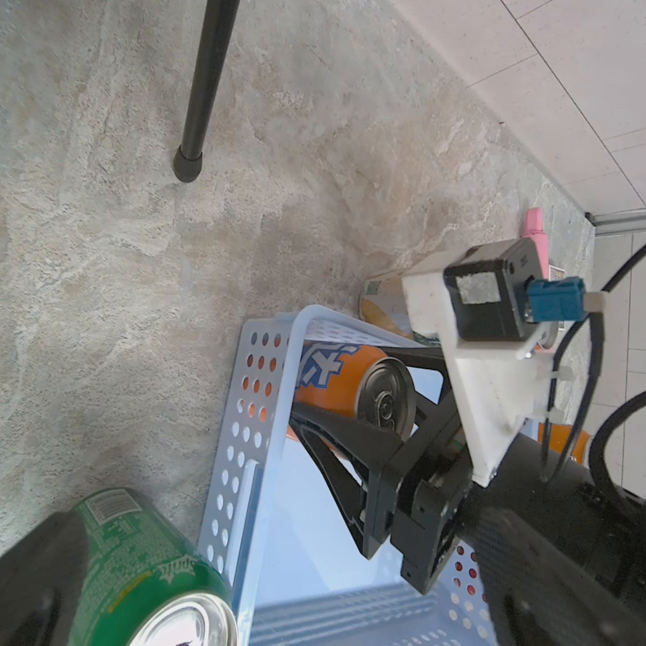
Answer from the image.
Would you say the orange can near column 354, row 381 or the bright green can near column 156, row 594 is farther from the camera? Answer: orange can
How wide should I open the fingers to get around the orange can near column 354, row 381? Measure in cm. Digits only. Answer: 4.1
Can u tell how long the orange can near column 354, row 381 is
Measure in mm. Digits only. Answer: 71
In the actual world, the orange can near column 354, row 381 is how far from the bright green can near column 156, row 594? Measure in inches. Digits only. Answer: 5.0
